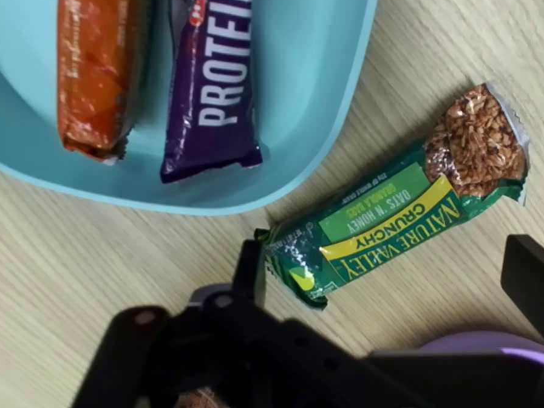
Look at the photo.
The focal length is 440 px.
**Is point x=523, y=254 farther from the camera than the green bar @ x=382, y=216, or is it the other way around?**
The green bar @ x=382, y=216

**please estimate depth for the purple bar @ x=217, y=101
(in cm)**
17.4 cm

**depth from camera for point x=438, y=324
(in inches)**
9.7 in

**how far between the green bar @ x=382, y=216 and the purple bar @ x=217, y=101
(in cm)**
8.8 cm

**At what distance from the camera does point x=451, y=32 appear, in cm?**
18.6 cm

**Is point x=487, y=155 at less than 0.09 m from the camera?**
No

